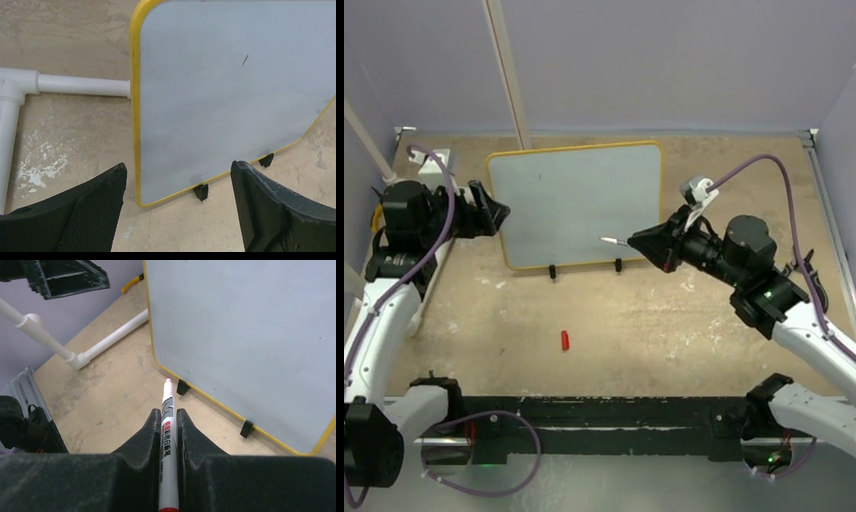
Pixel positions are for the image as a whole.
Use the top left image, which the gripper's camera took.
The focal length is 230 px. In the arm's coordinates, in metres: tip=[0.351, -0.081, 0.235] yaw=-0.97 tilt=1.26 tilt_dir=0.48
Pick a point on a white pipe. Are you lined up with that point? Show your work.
White pipe: pixel (6, 136)
Spot straight below the gripper: (145, 192)
Offset right in the picture ≈ -0.174 m
Offset up in the picture ≈ 0.063 m
Picture right, in the arm's axes = (cos(yaw), sin(yaw)) = (cos(-0.97), sin(-0.97)) = (0.565, -0.825)
Picture up, in the arm's axes = (-sin(yaw), cos(yaw)) = (0.825, 0.565)
Move = offset right * picture right + offset up * picture up = -0.174 * (0.565, -0.825) + 0.063 * (0.825, 0.565) = (-0.046, 0.179) m
Target = tip + move = (0.351, -0.081) + (-0.046, 0.179) = (0.305, 0.098) m
Length of the move = sqrt((-0.046)^2 + 0.179^2) = 0.185 m
Lined up (within 0.02 m)? 0.185 >= 0.02, so no
